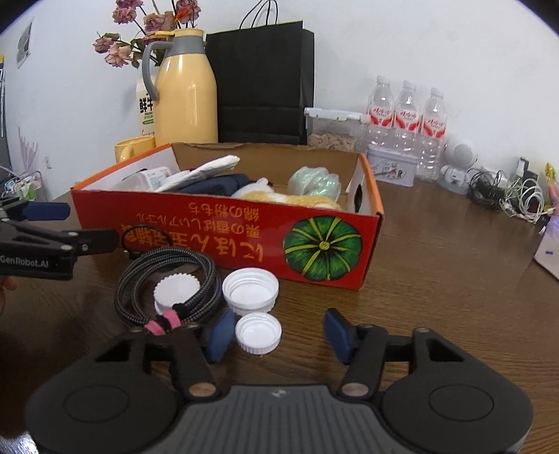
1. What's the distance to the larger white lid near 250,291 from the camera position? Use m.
Close to 0.187 m.
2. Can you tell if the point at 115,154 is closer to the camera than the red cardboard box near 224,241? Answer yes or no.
No.
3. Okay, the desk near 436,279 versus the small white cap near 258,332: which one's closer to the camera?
The small white cap is nearer.
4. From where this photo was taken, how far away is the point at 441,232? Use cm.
Depth: 31.2 cm.
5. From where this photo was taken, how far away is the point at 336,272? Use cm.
It's 20.2 cm away.
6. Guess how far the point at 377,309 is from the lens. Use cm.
Roughly 19.3 cm from the viewpoint.
